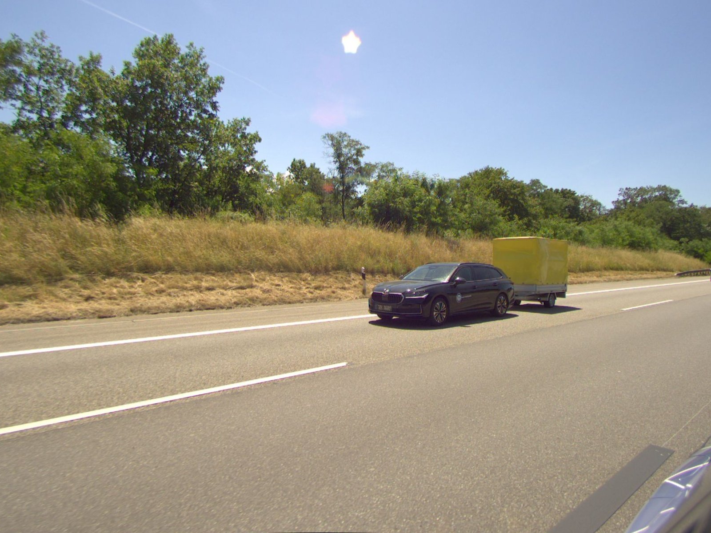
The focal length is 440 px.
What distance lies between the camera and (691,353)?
7.53 meters

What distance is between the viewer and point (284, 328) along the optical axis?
371 inches

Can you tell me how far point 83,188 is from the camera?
1474 cm

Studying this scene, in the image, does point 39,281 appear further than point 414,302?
Yes

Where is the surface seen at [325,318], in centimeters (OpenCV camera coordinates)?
(-81, 133, 1163)

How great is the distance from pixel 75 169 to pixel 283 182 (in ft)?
78.3

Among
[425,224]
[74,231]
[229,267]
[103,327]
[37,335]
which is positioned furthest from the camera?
[425,224]

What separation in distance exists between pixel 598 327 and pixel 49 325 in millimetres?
12269

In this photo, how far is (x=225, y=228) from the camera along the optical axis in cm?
1735

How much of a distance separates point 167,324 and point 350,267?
10489 mm

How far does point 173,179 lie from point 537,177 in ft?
157

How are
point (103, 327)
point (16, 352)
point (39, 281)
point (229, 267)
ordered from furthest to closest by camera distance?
point (229, 267) → point (39, 281) → point (103, 327) → point (16, 352)

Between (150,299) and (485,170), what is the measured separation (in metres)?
42.0

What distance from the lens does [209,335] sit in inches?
339

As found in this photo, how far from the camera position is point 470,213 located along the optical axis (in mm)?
35514

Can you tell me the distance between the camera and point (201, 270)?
1470 cm

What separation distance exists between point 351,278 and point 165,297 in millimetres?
8165

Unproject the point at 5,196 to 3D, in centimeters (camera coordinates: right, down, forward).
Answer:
(-1291, -246, 1538)

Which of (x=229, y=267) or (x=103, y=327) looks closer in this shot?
(x=103, y=327)

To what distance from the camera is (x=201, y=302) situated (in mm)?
12899

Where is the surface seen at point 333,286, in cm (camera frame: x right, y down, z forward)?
(-92, 76, 1754)

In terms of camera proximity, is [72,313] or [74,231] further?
[74,231]

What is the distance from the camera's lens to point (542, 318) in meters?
11.6
